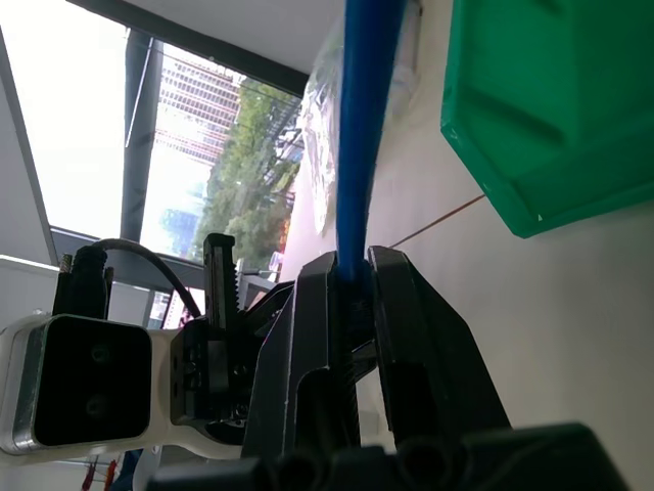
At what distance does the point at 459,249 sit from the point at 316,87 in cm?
31.9

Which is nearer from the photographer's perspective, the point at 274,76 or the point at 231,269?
the point at 231,269

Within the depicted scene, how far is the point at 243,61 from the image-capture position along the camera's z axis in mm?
767

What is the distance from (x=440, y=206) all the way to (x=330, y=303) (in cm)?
21.3

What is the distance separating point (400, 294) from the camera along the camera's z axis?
0.075m

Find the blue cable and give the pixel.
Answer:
(368, 123)

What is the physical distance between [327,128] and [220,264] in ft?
1.077

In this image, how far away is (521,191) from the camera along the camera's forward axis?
0.161m

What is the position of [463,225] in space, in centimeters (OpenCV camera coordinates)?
(8.6, -1.2, 24.5)

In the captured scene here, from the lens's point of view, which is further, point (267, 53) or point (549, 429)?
point (267, 53)

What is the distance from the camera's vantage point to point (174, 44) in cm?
73.7

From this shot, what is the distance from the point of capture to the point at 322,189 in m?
0.526

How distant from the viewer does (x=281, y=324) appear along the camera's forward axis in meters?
0.077

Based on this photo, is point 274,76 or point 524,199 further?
point 274,76

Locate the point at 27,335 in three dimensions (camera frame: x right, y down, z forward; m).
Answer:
(-0.096, 0.029, 0.130)

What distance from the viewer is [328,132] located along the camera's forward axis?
0.475 metres

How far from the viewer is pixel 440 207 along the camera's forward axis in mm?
271

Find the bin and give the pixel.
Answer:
(552,102)

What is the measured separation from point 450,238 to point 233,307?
0.145 metres
